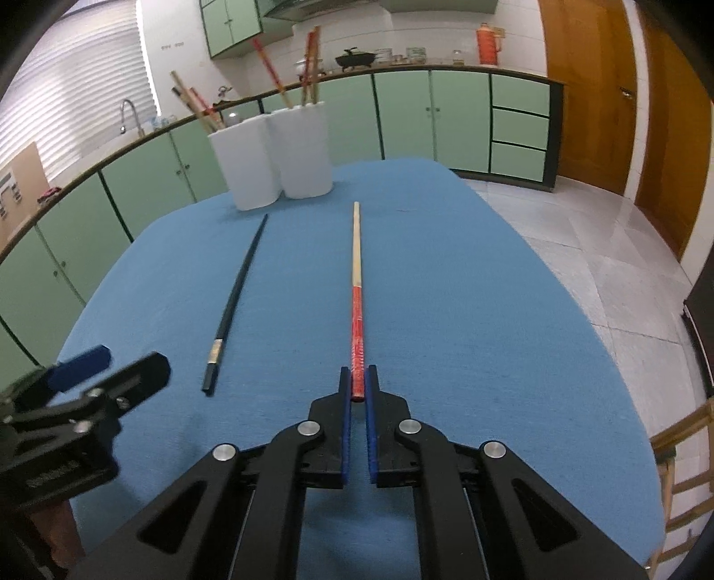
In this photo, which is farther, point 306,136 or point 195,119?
point 195,119

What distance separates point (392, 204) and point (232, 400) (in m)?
0.249

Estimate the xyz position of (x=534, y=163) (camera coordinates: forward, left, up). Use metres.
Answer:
(1.311, -1.129, 0.890)

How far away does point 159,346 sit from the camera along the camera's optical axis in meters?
0.182

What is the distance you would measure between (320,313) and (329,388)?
58mm

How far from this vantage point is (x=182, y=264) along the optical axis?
273 millimetres

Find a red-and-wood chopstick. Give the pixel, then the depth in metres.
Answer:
(356,285), 0.188 metres

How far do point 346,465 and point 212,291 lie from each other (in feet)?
0.688

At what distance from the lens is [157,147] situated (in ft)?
3.409

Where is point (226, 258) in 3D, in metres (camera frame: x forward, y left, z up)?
(0.261, 0.137, 0.047)

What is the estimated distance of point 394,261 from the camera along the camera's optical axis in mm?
214

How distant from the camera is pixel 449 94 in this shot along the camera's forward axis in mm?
1230

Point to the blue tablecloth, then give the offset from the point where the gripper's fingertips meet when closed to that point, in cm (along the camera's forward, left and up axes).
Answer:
[468, 312], offset (3.6, -7.0, 3.1)

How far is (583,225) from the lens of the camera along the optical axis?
1.103 m

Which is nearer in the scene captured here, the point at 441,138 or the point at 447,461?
the point at 447,461

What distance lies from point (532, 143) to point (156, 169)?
222.1 cm

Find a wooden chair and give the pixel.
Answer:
[682,468]

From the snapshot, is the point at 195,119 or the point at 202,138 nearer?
the point at 195,119

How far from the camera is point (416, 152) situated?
161.1 cm

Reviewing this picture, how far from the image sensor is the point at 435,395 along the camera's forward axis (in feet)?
0.427
